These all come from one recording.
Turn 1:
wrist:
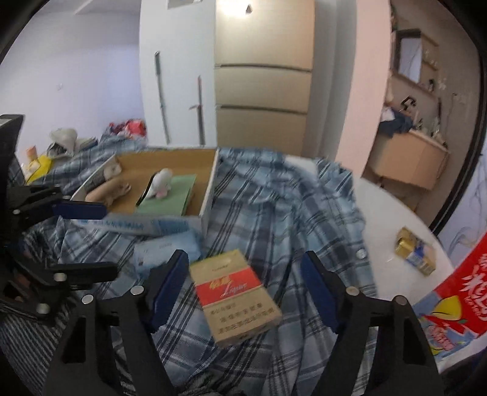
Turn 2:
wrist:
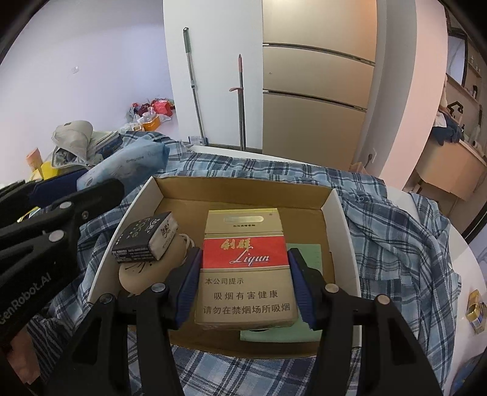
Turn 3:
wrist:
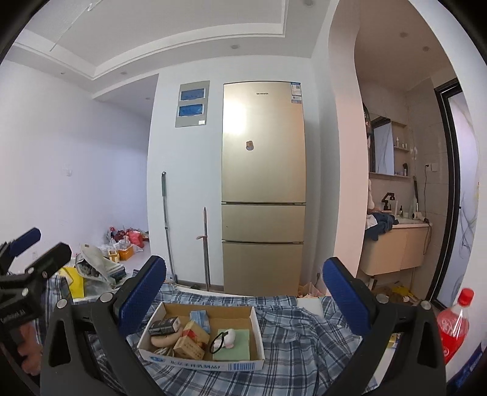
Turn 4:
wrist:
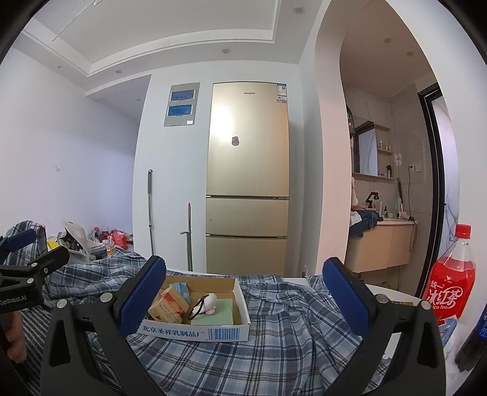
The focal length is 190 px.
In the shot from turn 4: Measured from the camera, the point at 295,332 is 266 mm away.
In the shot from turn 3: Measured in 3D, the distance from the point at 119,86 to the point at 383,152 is 3318 mm.
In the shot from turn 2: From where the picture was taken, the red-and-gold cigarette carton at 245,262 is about 110 mm away.
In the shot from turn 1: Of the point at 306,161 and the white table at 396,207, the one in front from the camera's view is the white table at 396,207.
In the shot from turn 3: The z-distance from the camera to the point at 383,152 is 1502 mm.
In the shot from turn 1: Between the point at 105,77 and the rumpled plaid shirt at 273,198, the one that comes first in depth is the rumpled plaid shirt at 273,198.
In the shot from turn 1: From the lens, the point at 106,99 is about 2018 mm away.
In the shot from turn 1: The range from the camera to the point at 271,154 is 421 mm.
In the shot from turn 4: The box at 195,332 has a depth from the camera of 232 mm.
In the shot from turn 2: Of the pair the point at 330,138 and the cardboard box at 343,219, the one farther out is the point at 330,138.
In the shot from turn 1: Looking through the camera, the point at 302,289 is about 160 mm away.
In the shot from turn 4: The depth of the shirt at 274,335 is 262 mm.
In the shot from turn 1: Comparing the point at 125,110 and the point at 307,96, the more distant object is the point at 125,110.
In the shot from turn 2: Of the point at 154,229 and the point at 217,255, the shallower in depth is the point at 217,255.
